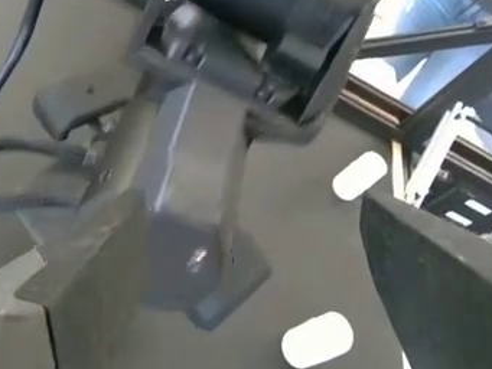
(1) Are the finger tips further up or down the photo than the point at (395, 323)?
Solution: Up
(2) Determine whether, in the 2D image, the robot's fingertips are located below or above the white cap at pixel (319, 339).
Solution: Above
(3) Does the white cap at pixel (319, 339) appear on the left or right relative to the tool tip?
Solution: Right
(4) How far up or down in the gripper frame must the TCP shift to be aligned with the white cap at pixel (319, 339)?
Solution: Down 23.7 cm
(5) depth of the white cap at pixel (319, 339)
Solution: 38.0 cm
